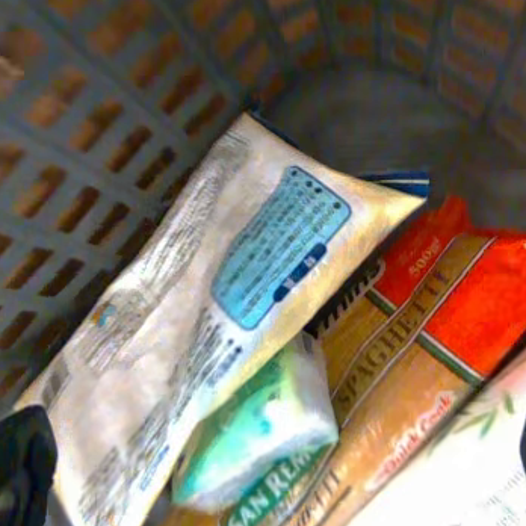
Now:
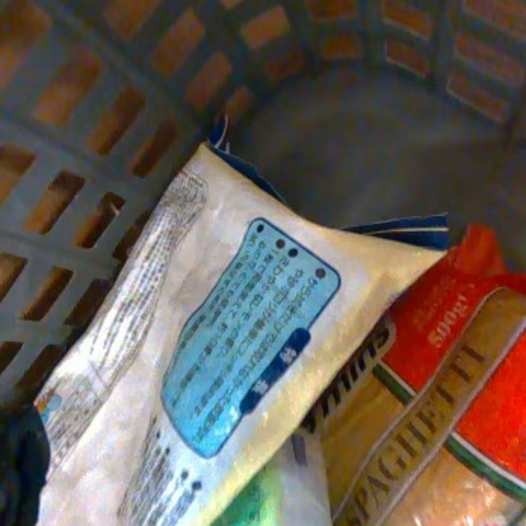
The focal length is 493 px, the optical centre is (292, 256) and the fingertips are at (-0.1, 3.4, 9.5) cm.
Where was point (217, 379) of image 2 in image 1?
[257, 276]
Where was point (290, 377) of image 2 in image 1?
[310, 277]
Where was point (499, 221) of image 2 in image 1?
[470, 194]
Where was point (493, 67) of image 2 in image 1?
[472, 73]
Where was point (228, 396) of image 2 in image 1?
[266, 287]
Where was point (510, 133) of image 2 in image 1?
[483, 126]
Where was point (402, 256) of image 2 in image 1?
[396, 199]
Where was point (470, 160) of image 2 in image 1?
[452, 146]
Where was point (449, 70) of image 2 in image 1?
[440, 73]
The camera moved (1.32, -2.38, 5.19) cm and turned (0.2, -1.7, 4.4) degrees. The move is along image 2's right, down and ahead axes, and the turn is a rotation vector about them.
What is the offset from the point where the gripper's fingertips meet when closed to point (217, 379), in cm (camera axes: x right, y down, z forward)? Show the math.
In image 1: (257, 276)
Lens distortion: small
Without the rotation = (257, 276) rotated by (-0.2, 1.7, -4.4) degrees = (273, 280)
Parallax in y = 280 - 379 = -99 px
Pixels from centre = 280 - 256 = 24 px
Depth = (focal length × move down - pixels from centre × move ahead) / parallax = (493 × (-2.38) - 24 × 5.19) / (-99) = (-1173.34 - 124.56) / (-99) = -1297.9 / (-99) = 13.1 cm
Right of the camera = (x - centre x) × depth / focal length = (217 - 292) × 13.1 / 493 = -2.0 cm
Down from the camera = (y - centre y) × depth / focal length = (379 - 256) × 13.1 / 493 = 3.3 cm
Offset = (right, down, depth) - fingertips = (-2.0, 3.3, 13.1) - (-0.1, 3.4, 9.5) = (-1.9, -0.1, 3.6) cm
Is that point where the fingertips would close? no
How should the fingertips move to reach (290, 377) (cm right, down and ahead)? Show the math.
In image 1: (310, 277)
Lens distortion: small
Without the rotation = (310, 277) rotated by (-0.2, 1.7, -4.4) degrees = (326, 277)
Parallax in y = 277 - 377 = -100 px
Pixels from centre = 277 - 256 = 21 px
Depth = (focal length × move down - pixels from centre × move ahead) / parallax = (493 × (-2.38) - 21 × 5.19) / (-100) = (-1173.34 - 108.99) / (-100) = -1282.33 / (-100) = 12.8 cm
Right of the camera = (x - centre x) × depth / focal length = (290 - 292) × 12.8 / 493 = -0.1 cm
Down from the camera = (y - centre y) × depth / focal length = (377 - 256) × 12.8 / 493 = 3.1 cm
Offset = (right, down, depth) - fingertips = (-0.1, 3.1, 12.8) - (-0.1, 3.4, 9.5) = (0.0, -0.3, 3.3) cm
Is that point where the fingertips would close? no
